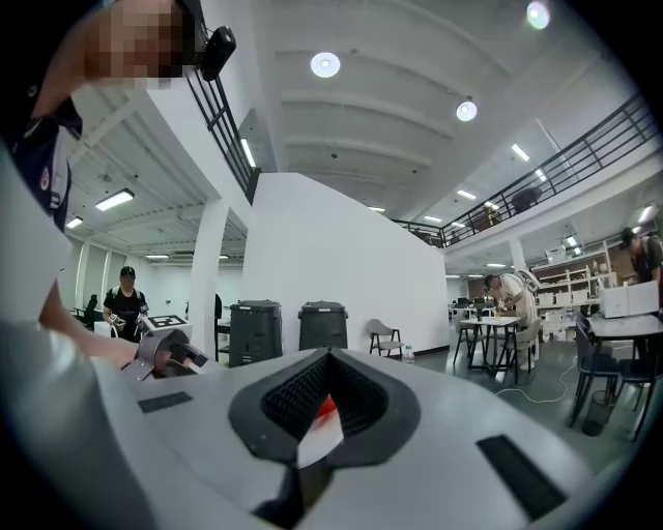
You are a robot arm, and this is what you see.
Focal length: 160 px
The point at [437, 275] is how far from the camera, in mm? 2787 millimetres
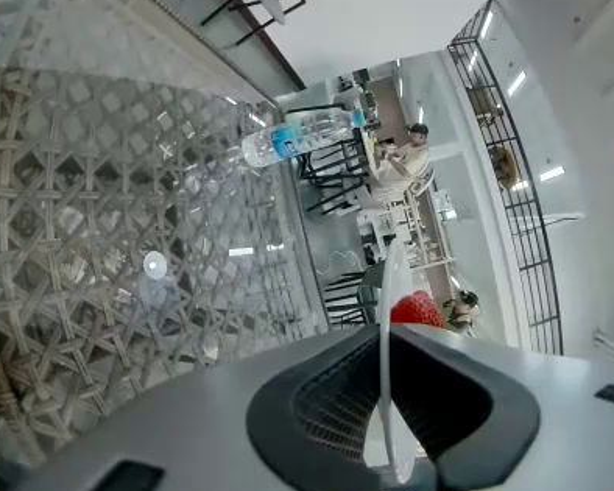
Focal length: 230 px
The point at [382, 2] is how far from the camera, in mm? 1373 millimetres
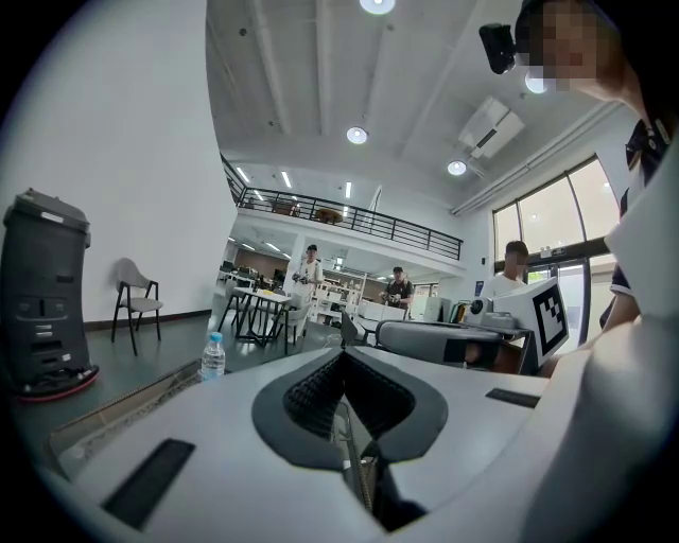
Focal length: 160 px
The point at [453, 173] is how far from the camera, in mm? 3393 millimetres
